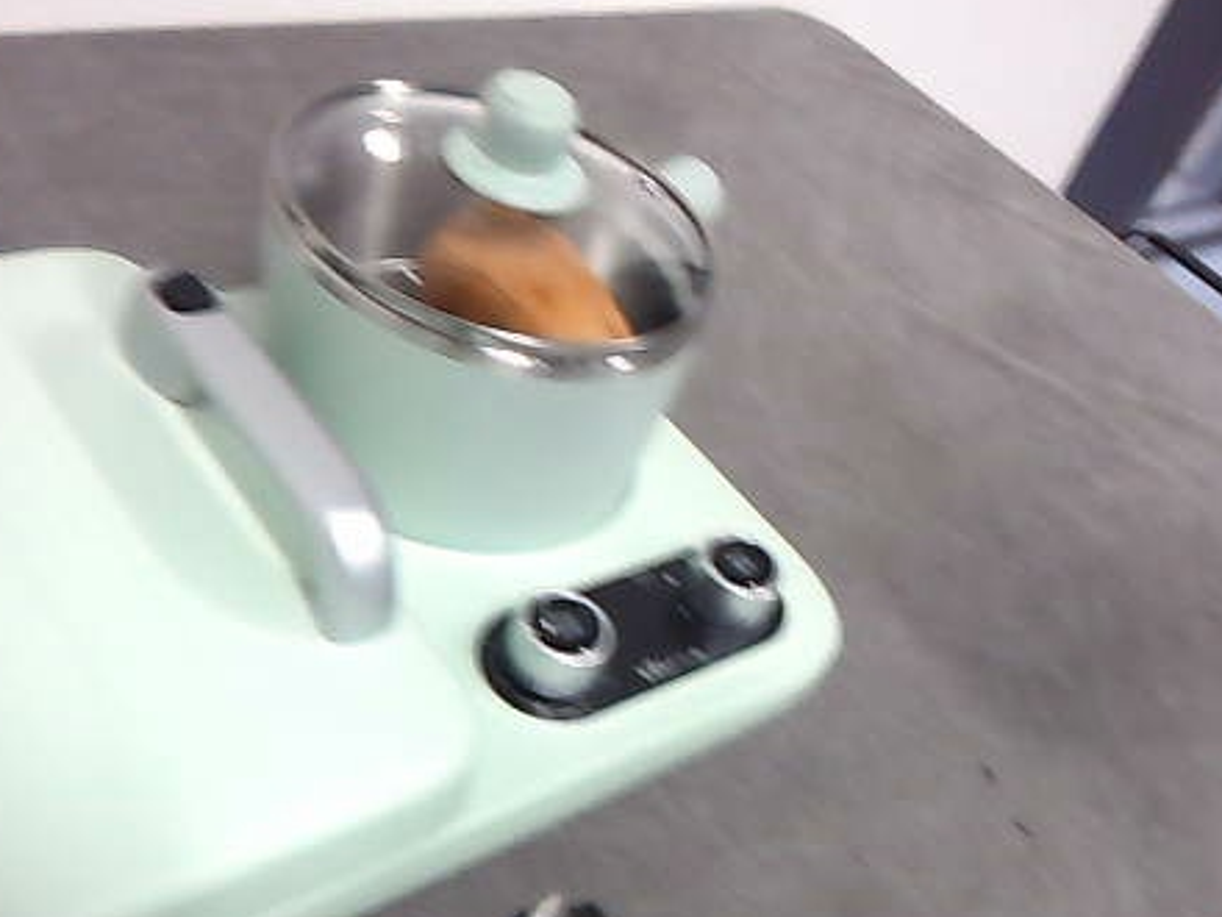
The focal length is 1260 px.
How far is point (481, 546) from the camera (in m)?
0.448
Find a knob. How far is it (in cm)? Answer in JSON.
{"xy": [556, 637], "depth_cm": 41.2}
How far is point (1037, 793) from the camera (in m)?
0.536
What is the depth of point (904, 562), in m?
0.615
